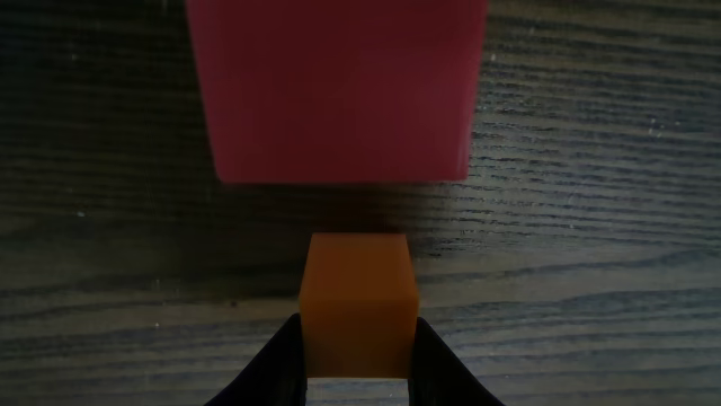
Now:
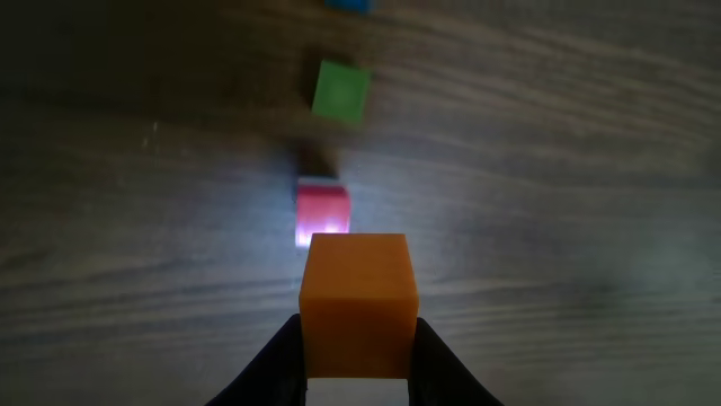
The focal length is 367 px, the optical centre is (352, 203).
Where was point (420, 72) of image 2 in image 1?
out of view
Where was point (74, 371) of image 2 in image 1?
out of view
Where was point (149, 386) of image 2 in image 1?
out of view
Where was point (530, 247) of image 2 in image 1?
out of view
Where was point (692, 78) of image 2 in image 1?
out of view
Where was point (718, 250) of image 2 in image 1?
out of view
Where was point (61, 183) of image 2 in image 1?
out of view
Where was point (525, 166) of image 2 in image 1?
out of view
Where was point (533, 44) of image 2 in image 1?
out of view
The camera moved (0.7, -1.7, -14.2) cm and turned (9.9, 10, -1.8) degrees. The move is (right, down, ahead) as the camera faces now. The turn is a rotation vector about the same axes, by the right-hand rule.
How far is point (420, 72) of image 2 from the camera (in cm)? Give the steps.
Same point in image 1: out of view, so can't triangulate
Depth ≈ 21.3 cm
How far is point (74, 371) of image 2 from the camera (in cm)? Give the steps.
Same point in image 1: out of view, so can't triangulate
Depth ≈ 23.3 cm
